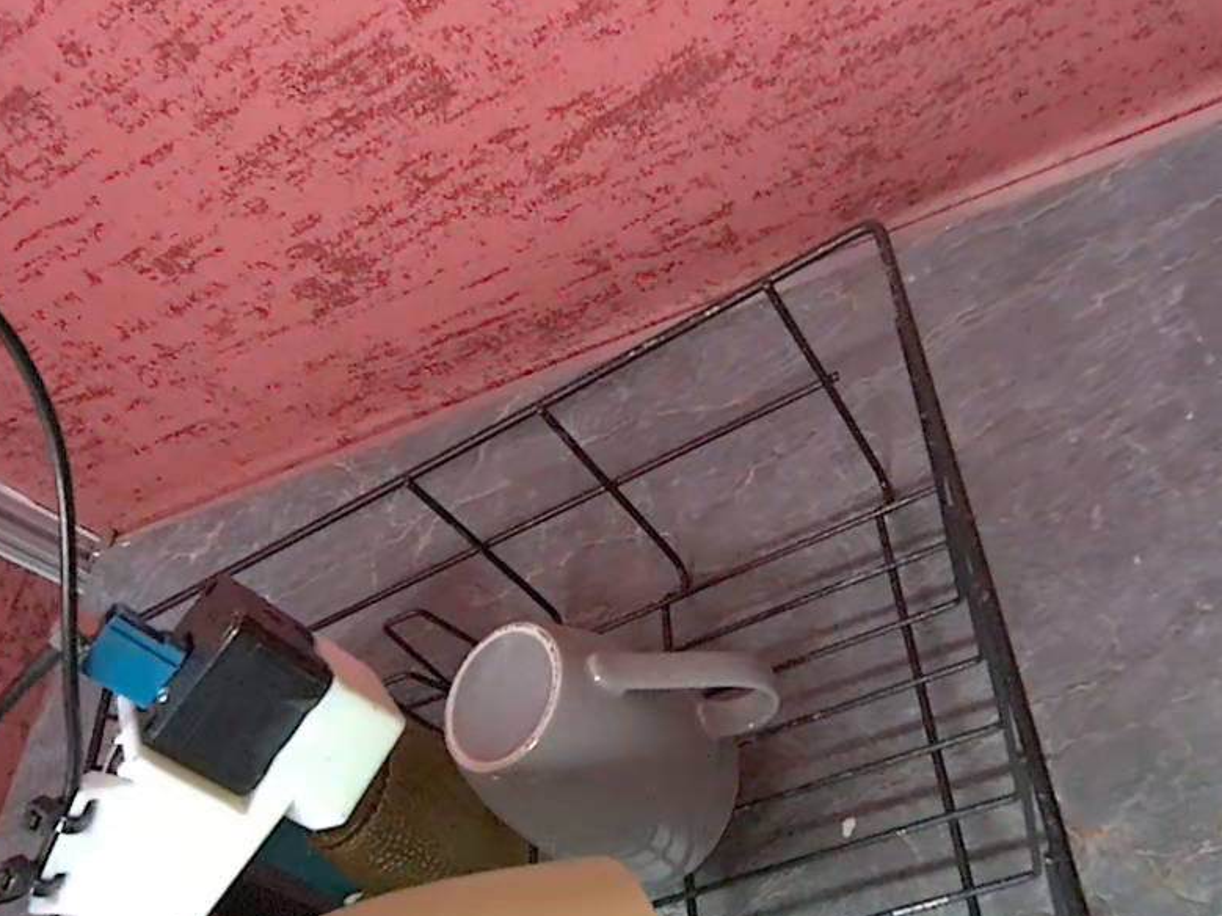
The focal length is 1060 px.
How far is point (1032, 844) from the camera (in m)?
0.378
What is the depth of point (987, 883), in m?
0.380
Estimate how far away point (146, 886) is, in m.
0.220
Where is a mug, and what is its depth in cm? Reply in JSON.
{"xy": [587, 730], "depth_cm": 36.6}
